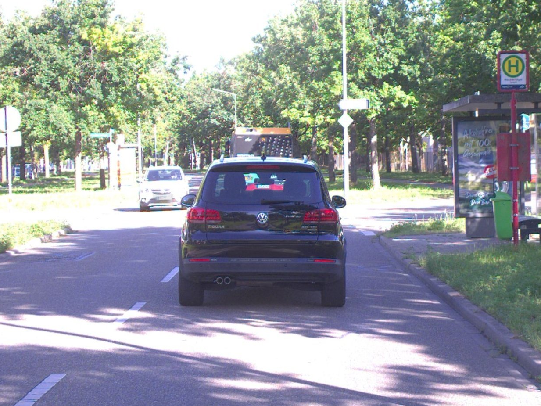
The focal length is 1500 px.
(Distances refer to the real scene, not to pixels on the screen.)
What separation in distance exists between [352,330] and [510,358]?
7.64 ft

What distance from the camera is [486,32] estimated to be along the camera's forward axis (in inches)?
2643

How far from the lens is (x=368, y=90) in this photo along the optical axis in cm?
5975

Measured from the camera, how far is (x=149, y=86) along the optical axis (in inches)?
2721

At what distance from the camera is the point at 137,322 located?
1482cm

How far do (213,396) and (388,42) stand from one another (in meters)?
49.6

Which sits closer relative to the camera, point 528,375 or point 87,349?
point 528,375

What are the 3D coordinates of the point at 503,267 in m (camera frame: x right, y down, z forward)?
(3.01, 0.82, 19.38)

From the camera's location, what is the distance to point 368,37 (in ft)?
193

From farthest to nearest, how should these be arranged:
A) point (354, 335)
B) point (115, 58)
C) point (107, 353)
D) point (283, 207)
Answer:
point (115, 58)
point (283, 207)
point (354, 335)
point (107, 353)

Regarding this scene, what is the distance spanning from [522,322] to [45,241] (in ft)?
62.7

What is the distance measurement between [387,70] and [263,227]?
44566 mm

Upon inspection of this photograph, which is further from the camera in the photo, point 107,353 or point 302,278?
point 302,278

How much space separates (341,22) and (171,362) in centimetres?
4949

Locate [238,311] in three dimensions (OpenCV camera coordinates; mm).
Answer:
(-342, 1154, 16123)

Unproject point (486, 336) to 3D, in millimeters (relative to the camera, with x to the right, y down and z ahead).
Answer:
(2000, 1229, 13890)

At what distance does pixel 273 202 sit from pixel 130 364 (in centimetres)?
404

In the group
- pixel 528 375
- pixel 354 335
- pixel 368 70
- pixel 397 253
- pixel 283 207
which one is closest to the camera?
pixel 528 375

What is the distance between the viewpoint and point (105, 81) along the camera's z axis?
64856 mm

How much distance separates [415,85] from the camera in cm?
6163

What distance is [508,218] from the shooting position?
893 inches

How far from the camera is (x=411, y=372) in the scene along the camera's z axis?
1131 centimetres

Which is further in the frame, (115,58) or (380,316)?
(115,58)
